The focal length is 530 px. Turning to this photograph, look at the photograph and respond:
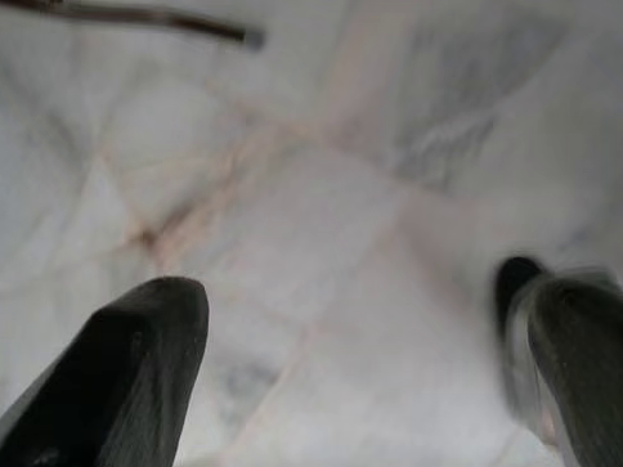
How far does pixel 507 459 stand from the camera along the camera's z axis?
63.2 cm

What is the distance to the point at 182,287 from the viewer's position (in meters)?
0.093

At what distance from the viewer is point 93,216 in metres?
0.780

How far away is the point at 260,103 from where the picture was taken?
2.316ft

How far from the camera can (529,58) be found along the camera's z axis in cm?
63.4

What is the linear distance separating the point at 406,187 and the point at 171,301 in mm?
600

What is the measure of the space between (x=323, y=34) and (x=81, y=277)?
0.492 metres

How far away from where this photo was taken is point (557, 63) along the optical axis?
627 millimetres

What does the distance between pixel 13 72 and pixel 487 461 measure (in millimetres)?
917

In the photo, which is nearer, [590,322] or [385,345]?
[590,322]

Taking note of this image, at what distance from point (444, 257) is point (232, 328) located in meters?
0.299

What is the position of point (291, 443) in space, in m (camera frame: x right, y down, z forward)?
(-0.027, 0.284, 0.692)

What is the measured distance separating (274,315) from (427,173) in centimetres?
27.4

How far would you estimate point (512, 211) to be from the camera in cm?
63.3

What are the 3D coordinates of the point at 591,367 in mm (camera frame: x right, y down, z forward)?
(42, 20, 76)

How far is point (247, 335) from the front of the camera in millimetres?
705

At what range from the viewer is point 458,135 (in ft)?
2.131

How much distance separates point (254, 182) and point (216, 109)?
11.3 cm

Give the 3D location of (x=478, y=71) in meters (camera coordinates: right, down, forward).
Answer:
(0.207, -0.201, 0.646)

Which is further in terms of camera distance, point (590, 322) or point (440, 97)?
point (440, 97)

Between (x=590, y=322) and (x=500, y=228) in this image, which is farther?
(x=500, y=228)
